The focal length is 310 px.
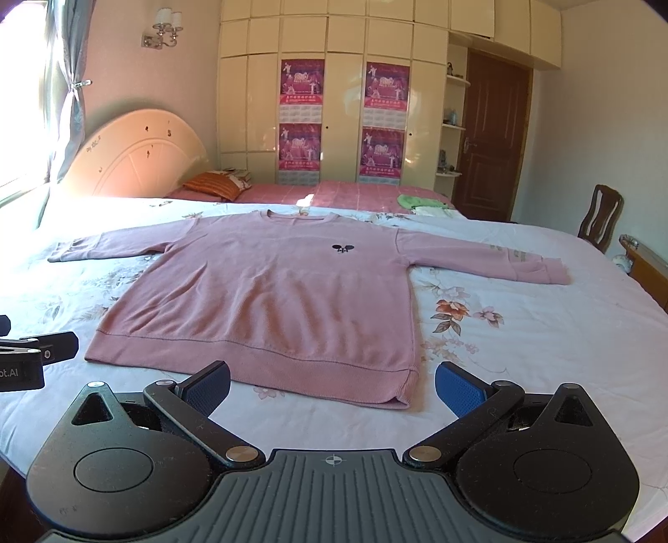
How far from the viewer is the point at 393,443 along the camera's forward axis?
0.798 feet

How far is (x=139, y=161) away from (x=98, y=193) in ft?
1.263

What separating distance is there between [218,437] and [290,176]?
2.798 metres

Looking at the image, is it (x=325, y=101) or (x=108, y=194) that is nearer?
(x=108, y=194)

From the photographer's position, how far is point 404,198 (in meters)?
1.753

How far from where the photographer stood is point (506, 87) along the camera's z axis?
7.888 ft

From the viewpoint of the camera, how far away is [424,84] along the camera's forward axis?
7.116 feet

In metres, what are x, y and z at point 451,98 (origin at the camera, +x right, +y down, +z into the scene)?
(1.153, -1.885, 2.500)

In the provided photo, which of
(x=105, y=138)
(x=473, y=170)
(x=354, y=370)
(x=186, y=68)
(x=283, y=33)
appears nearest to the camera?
(x=354, y=370)

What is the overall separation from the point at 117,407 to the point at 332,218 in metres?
0.676

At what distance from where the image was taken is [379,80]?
7.140 ft

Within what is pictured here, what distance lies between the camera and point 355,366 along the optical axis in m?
0.324

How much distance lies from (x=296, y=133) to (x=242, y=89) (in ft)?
2.133

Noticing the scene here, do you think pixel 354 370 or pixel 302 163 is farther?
pixel 302 163

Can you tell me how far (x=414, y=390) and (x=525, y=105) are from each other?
11.921ft

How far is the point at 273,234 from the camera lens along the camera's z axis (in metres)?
0.624

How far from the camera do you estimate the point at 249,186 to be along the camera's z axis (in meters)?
2.160

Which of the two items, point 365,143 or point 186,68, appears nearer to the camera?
point 186,68

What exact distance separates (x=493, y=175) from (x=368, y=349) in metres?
3.365

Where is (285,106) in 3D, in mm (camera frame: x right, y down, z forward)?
(-424, -1562, 2310)

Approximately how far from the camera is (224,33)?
1886mm

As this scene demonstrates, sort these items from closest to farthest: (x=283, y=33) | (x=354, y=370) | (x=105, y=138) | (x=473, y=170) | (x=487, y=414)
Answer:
(x=487, y=414), (x=354, y=370), (x=105, y=138), (x=283, y=33), (x=473, y=170)

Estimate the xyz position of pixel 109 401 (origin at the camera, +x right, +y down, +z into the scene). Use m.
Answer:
(-0.061, 0.031, 0.064)
